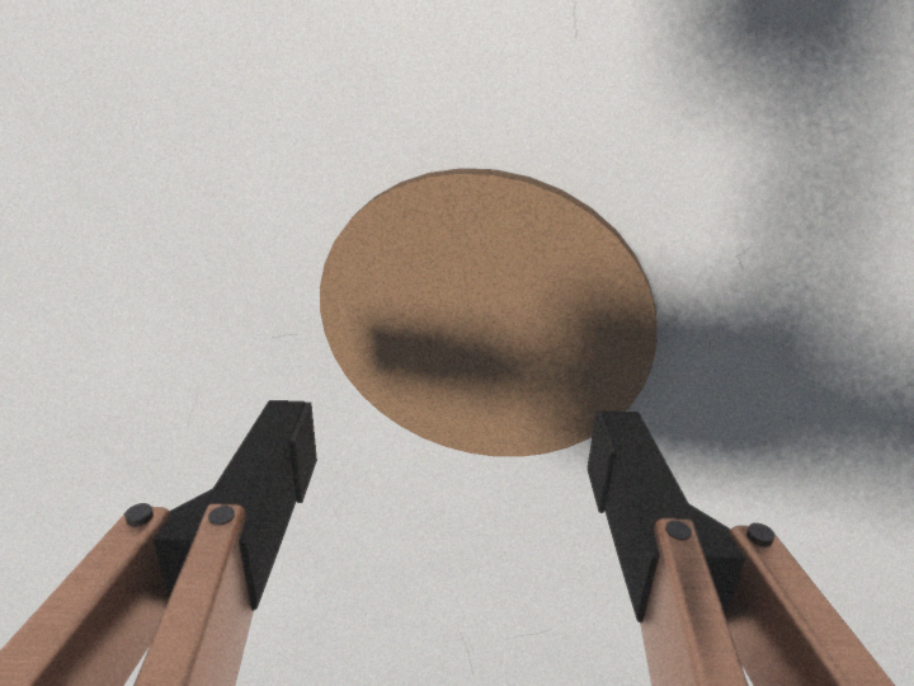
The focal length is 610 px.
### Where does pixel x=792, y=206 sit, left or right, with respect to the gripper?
Right.

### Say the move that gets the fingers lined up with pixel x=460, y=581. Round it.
0 inches right and 5 inches down.

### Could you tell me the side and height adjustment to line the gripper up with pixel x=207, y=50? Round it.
2 inches left and 3 inches up.

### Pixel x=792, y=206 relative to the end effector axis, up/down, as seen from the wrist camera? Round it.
2 inches up.

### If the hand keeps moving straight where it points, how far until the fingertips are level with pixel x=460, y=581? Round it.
3 inches.

